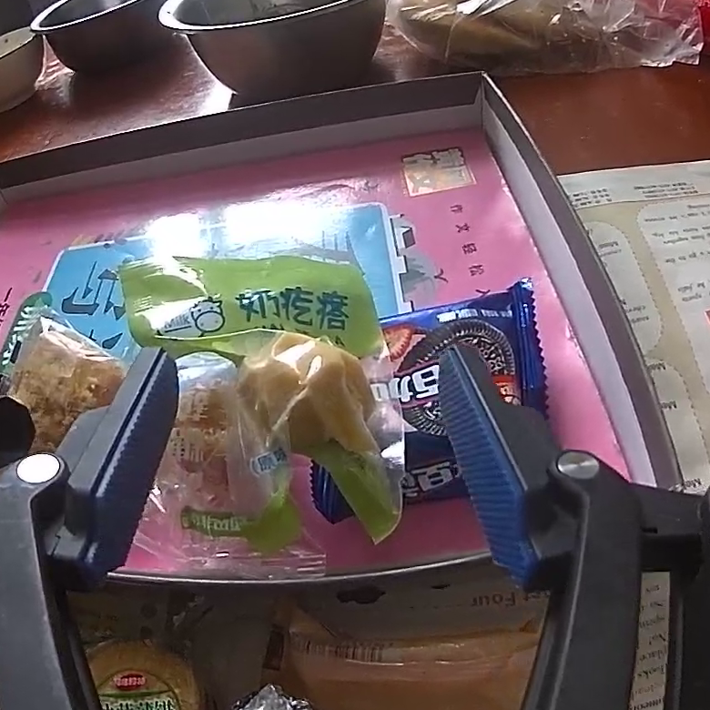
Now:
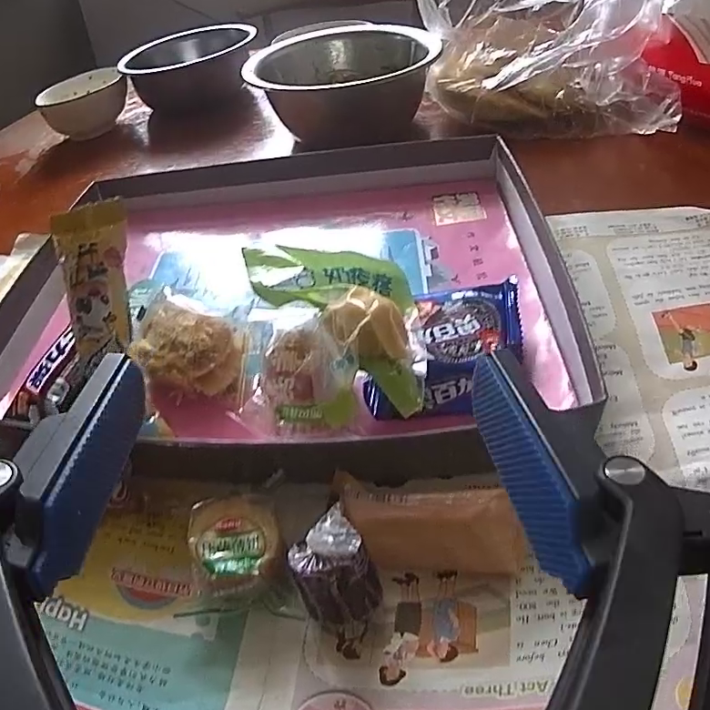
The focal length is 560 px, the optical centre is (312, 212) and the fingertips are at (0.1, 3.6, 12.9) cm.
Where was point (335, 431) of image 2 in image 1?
[268, 560]
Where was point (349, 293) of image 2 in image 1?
[276, 343]
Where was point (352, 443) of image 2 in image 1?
[296, 584]
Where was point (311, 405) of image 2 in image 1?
[230, 514]
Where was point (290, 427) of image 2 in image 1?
[206, 542]
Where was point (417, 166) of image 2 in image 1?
[381, 116]
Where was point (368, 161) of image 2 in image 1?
[318, 114]
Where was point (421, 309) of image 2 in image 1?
[394, 343]
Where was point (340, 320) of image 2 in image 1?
[262, 392]
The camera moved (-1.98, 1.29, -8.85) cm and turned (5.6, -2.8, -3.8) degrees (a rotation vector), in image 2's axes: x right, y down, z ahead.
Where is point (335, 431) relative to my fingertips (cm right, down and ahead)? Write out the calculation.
In image 1: (268, 560)
Lens distortion: too large to triangulate
Depth ≈ 20.3 cm
Right of the camera ≈ 0.9 cm
Down from the camera ≈ 8.4 cm
From the fingertips = (right, down, depth) - fingertips = (0.9, 8.4, 20.3) - (0.1, 3.6, 12.9) = (0.8, 4.8, 7.4) cm
If I closed now, would that point be between the fingertips? no
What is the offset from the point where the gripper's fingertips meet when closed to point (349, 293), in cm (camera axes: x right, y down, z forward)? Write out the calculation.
In image 1: (276, 343)
Lens distortion: small
With the camera's turn undone = (276, 343) rotated by (-5.6, 2.8, 3.8) degrees = (292, 400)
Shift in y = 400 - 293 = 107 px
Pixels from centre = 400 - 212 = 188 px
Depth = (focal length * move down - pixels from centre * move ahead) / shift = (560 * 1.29 - 188 * (-8.85)) / 107 = (722.4 - (-1663.8)) / 107 = 2386.2 / 107 = 22.3 cm
Right of the camera = (x - centre x) * depth / focal length = (349 - 312) * 22.3 / 560 = 1.5 cm
Down from the camera = (y - centre y) * depth / focal length = (293 - 212) * 22.3 / 560 = 3.2 cm
From the fingertips = (right, down, depth) - fingertips = (1.5, 3.2, 22.3) - (0.1, 3.6, 12.9) = (1.4, -0.4, 9.4) cm
If I closed now, would that point be between the fingertips? no
